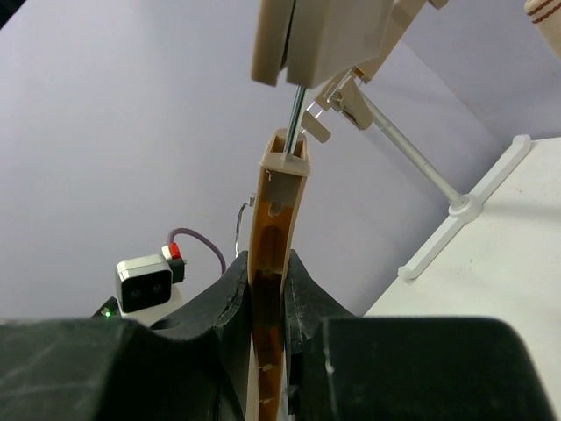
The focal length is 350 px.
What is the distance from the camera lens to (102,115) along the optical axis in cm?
65.8

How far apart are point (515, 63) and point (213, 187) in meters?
0.58

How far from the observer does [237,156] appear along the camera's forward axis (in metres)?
0.70

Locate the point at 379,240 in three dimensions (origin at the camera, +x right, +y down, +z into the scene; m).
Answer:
(0.213, 0.061, 0.762)

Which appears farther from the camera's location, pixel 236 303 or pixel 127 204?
pixel 127 204

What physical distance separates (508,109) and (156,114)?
691 millimetres

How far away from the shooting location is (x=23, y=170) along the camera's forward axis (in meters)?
0.65

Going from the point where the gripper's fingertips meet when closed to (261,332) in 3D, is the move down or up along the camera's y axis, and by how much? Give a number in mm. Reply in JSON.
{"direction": "down", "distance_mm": 19}

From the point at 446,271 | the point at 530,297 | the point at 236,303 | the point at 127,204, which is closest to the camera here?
the point at 236,303

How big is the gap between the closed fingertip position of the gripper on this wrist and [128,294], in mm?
186

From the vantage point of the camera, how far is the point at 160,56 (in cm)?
66.1

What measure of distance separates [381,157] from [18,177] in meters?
0.72

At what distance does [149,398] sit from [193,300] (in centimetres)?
5.1

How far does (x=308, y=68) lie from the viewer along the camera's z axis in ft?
0.25

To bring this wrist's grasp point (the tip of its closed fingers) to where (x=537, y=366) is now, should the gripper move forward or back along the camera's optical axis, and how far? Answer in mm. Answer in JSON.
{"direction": "forward", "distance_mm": 235}

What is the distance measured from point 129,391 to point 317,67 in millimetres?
70

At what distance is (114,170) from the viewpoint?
2.204ft

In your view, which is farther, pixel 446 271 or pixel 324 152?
pixel 324 152

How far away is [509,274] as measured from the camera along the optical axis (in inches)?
19.87

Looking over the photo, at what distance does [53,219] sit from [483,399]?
0.79 m

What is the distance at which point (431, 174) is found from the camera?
25.69 inches

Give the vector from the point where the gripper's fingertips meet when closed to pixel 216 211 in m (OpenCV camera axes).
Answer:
(-0.128, -0.021, 0.561)

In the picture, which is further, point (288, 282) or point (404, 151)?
point (404, 151)

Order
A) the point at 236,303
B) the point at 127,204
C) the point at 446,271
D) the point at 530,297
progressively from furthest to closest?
the point at 127,204 → the point at 446,271 → the point at 530,297 → the point at 236,303

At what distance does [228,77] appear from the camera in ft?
2.24

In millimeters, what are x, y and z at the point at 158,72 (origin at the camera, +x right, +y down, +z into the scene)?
(-239, -271, 664)

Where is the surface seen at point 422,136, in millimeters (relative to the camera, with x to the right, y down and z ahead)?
(304, -166, 749)
